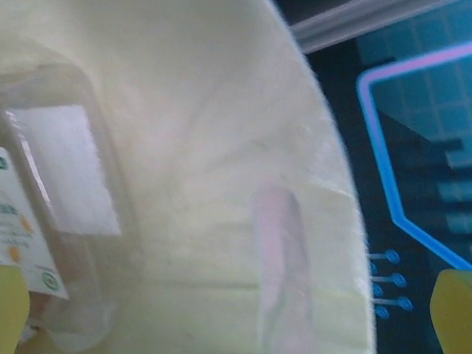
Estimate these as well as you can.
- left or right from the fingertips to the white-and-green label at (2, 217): left
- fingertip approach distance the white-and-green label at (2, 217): 9.8 centimetres
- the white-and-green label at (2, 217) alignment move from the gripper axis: 11.6 centimetres left, then 5.9 centimetres down
